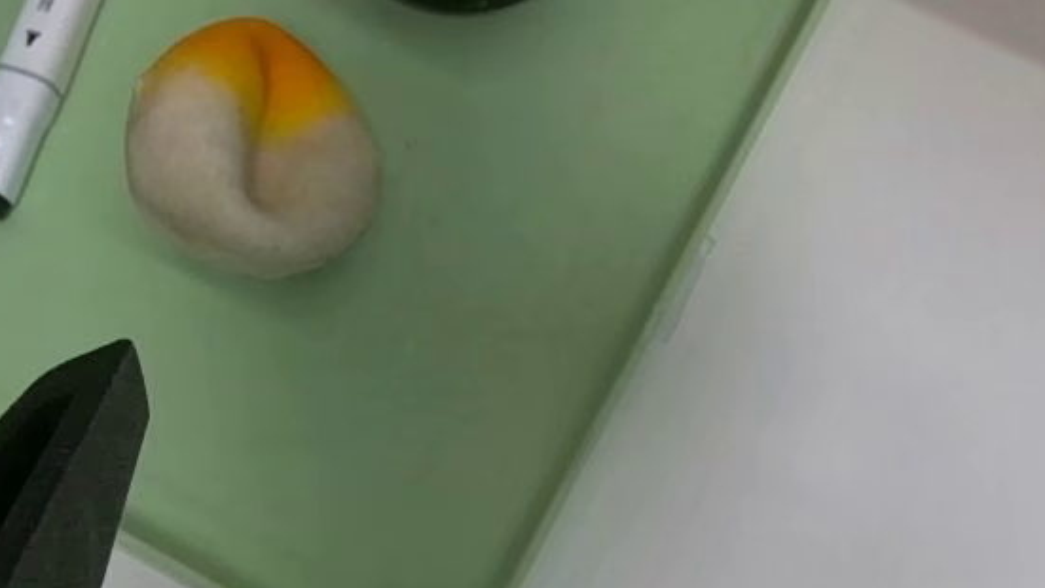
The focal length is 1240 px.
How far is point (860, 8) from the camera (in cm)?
33.4
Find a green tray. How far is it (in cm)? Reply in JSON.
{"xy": [380, 393], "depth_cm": 31.6}
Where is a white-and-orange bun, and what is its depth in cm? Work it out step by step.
Position in the image: (253, 162)
Opposite edges: (156, 61), (344, 248)
Size in pixels = √((344 - 156)² + (248 - 61)²) = 265 px
Physical size ≈ 6.1 cm
Distance = focal length · physical size / size in pixels = 1240 · 6.1 / 265 = 28.5 cm
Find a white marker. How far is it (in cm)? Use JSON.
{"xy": [42, 52], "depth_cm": 31.7}
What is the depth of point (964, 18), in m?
0.333
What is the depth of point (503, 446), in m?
0.313
